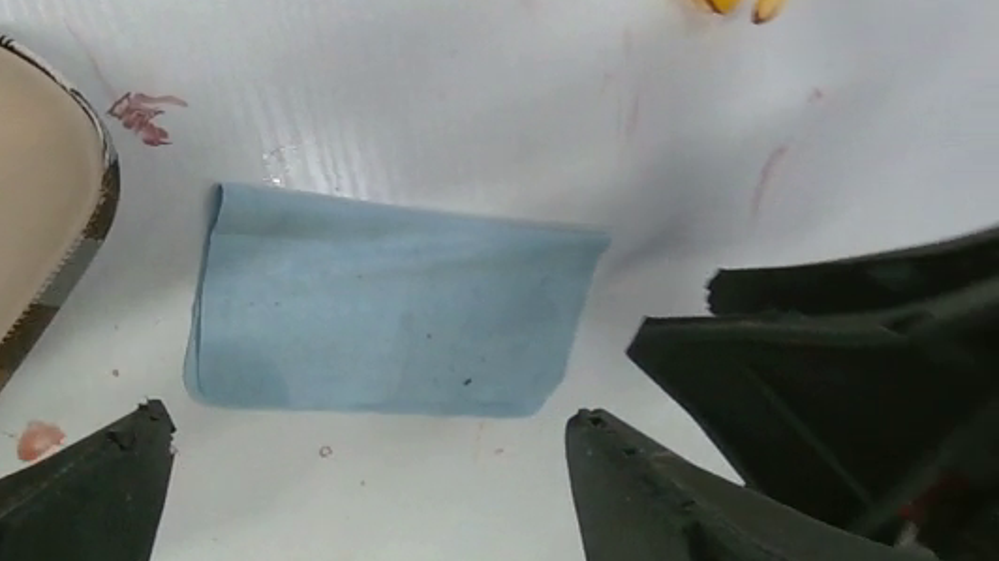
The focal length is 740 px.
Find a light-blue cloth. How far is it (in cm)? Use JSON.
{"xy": [337, 304], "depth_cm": 22.4}
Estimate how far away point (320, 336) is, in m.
0.226
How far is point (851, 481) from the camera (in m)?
0.184
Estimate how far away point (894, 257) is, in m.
0.214
